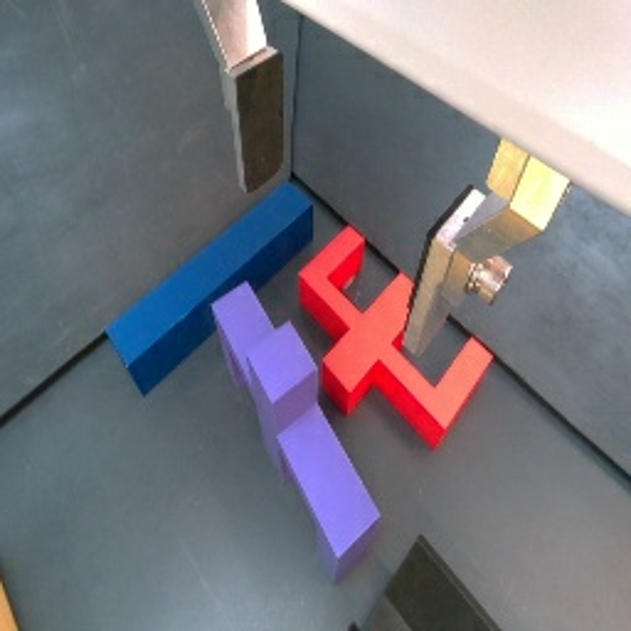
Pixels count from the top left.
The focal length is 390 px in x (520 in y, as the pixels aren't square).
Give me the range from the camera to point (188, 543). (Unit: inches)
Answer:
Roughly 10.6 in.
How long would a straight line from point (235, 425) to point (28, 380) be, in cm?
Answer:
Approximately 17.1 cm.
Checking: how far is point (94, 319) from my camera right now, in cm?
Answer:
About 33.4 cm.
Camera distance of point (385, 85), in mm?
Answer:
I'd estimate 344 mm.
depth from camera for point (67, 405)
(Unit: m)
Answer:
Depth: 0.316 m.
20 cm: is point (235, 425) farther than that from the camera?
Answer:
yes
